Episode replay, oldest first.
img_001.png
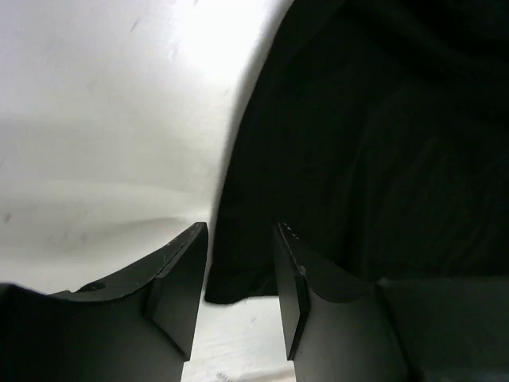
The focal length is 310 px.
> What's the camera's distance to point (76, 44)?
About 5.0 inches.
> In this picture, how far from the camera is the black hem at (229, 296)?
About 7.6 inches.
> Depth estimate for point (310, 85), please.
About 6.8 inches.
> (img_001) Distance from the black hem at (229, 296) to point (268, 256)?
About 1.4 inches.
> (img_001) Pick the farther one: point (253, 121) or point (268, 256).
Point (268, 256).
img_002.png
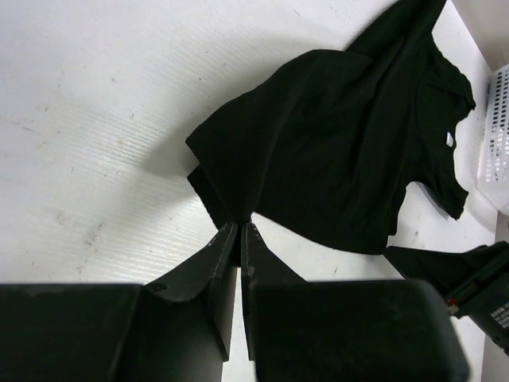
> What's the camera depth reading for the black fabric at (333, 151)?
About 13.6 inches.
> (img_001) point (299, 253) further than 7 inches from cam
No.
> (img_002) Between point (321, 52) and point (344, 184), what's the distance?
About 5.6 inches.
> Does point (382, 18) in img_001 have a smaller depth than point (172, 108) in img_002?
Yes.
